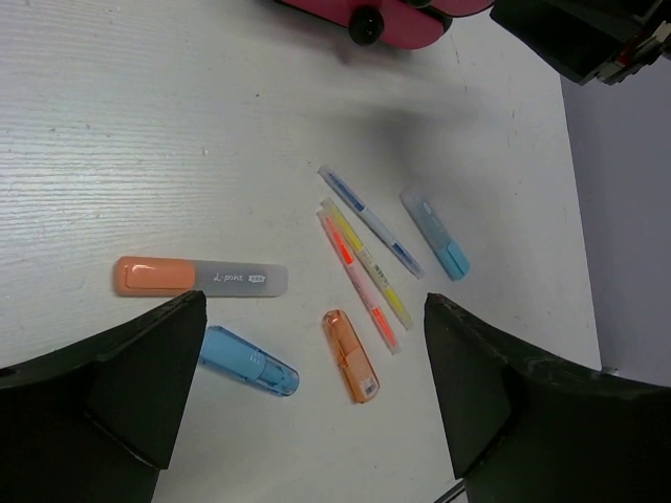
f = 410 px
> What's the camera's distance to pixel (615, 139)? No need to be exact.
64 centimetres
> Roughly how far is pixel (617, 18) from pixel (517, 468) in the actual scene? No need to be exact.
24 centimetres
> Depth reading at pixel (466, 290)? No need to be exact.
46 centimetres
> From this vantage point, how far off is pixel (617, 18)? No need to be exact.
21 centimetres
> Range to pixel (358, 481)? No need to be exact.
35 centimetres
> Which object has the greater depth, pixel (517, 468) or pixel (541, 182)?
pixel (541, 182)
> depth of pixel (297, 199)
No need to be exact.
34 centimetres
